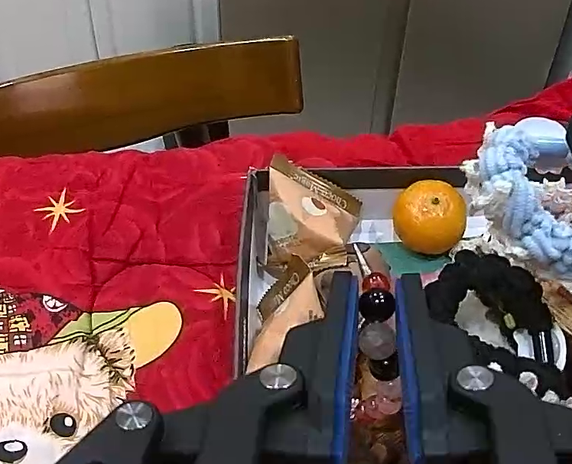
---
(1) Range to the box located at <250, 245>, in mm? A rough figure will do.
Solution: 224 mm
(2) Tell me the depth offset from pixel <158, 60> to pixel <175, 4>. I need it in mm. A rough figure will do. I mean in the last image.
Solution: 936 mm
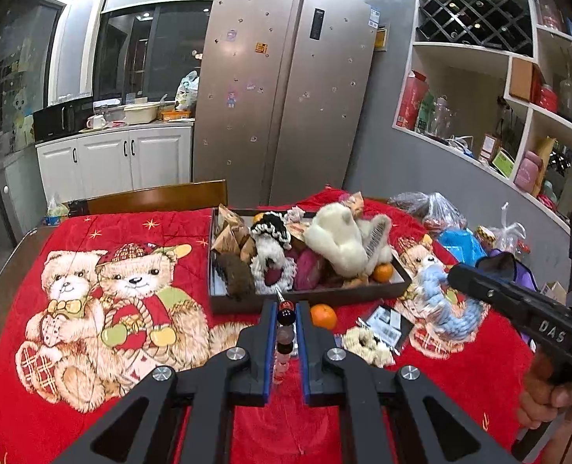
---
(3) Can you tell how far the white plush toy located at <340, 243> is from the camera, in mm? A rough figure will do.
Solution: 323 mm
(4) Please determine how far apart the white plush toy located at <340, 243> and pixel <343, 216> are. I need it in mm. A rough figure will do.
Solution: 37 mm
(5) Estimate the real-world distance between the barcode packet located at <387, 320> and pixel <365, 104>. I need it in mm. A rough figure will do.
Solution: 1357 mm
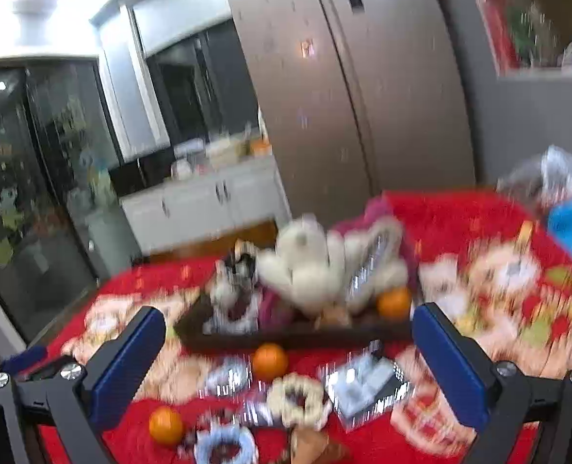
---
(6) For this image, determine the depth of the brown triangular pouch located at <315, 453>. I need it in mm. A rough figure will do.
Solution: 182 mm
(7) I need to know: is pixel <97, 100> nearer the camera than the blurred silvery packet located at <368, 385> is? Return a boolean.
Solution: False
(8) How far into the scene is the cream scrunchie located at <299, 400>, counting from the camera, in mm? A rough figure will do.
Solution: 253 mm
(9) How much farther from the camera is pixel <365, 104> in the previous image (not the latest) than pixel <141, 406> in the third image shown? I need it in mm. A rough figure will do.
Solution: 967 mm
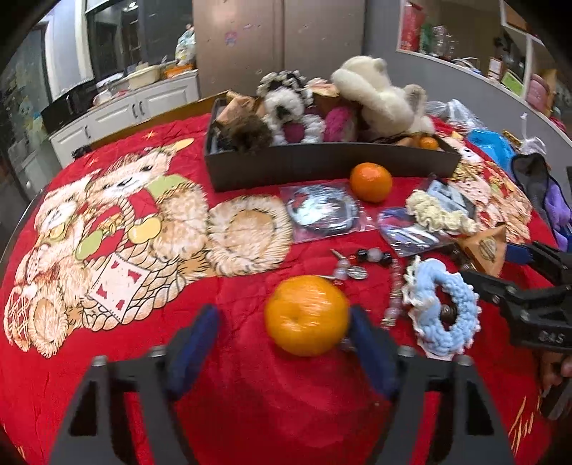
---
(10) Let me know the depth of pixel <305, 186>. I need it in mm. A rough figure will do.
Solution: 188 mm
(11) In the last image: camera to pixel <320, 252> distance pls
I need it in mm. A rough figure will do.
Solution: 149 mm
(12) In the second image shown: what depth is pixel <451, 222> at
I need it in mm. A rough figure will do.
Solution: 597 mm
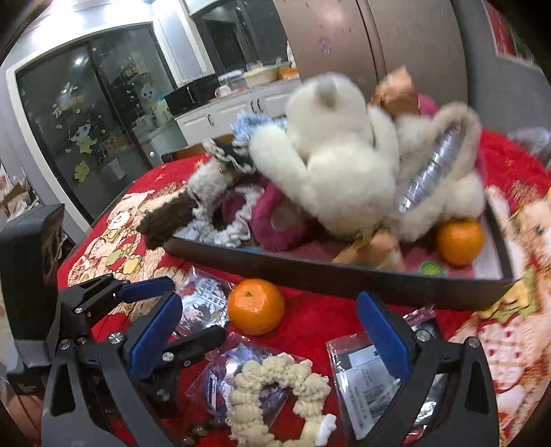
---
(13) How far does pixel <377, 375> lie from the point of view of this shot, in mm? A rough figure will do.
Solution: 84 mm
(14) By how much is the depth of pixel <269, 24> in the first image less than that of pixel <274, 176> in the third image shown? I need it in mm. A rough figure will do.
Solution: 756 mm
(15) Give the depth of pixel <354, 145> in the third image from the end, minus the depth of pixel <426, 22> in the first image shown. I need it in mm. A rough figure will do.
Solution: 209 mm
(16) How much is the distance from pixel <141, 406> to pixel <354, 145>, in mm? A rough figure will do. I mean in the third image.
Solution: 1203 mm
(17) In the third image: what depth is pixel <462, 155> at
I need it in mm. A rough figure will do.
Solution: 1141 mm
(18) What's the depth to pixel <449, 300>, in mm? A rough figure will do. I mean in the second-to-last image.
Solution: 117 mm
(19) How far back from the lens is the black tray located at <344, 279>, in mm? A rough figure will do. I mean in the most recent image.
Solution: 113 mm
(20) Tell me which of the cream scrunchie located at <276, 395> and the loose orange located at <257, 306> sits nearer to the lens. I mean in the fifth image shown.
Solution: The cream scrunchie
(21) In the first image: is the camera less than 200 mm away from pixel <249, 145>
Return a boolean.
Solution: False
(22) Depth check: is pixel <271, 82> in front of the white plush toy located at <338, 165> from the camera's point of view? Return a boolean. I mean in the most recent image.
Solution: False
